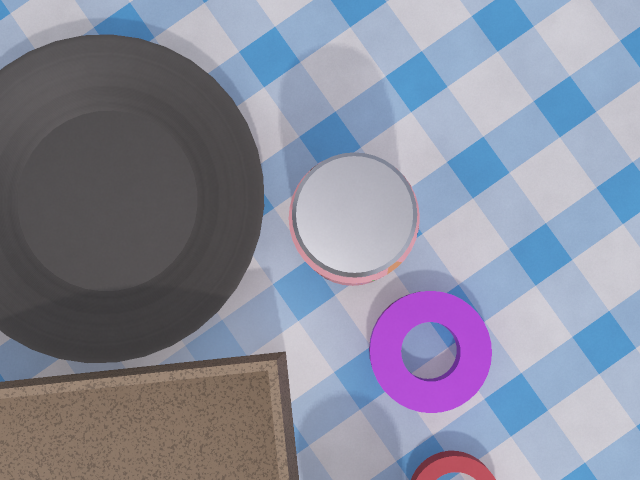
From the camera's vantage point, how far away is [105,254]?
55.1 centimetres

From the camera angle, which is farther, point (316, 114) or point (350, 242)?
point (316, 114)

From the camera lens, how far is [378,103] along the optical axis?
55.6cm

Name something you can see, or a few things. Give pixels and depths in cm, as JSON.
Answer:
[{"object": "jar", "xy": [354, 218], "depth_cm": 44.0}]

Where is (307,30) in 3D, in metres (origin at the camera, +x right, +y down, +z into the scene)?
(-0.007, -0.120, 0.560)

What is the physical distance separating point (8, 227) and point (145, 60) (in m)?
0.12

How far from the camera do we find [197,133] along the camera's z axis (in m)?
0.55

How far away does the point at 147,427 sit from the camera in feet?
1.79

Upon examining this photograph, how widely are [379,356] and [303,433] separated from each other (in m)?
0.06

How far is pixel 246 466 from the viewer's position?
1.782 feet

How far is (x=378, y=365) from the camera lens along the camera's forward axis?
0.53m

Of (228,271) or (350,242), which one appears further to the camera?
(228,271)

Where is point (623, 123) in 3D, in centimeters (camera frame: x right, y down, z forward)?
(17.1, -6.6, 55.2)

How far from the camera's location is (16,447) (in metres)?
0.55

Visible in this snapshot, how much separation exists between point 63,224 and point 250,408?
0.484 feet

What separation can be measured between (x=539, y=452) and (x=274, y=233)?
0.19 meters

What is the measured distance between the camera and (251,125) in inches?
21.94
